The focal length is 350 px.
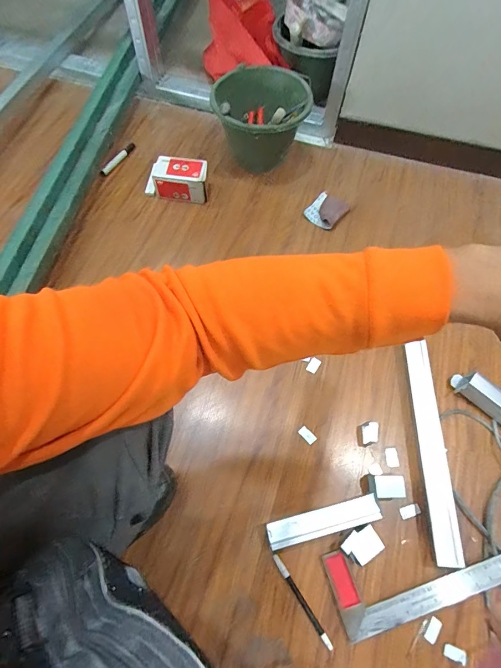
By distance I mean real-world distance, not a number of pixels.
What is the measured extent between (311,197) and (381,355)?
46.3 cm

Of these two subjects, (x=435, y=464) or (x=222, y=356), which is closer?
(x=222, y=356)

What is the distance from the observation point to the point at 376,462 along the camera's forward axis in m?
0.672

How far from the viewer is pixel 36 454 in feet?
0.708

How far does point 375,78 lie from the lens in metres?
0.963

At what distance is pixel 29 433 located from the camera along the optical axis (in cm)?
19.0

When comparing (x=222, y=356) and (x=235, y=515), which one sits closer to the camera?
(x=222, y=356)

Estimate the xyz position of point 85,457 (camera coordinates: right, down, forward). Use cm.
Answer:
(-12.3, 9.2, 26.5)

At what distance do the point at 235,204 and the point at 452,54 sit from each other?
0.732m

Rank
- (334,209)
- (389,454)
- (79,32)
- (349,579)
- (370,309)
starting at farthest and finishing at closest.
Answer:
(79,32), (334,209), (389,454), (349,579), (370,309)

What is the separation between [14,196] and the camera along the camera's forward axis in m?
0.936

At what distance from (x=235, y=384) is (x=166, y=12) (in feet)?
4.438

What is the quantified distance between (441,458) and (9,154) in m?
1.201

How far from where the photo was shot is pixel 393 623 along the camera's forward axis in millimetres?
565

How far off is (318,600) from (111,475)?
497 millimetres

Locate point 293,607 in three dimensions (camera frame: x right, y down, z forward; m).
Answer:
(0.069, 0.438, 0.567)

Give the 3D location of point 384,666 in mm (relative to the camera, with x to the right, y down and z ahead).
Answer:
(206, 511, 544)

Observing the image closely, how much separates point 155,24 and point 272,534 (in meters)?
1.579

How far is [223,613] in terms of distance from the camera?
21.86 inches

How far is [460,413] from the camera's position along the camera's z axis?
709 millimetres

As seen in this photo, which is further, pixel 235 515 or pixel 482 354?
pixel 482 354

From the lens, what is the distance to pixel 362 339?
26.1 centimetres

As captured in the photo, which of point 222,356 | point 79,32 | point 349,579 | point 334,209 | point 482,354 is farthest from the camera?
point 79,32
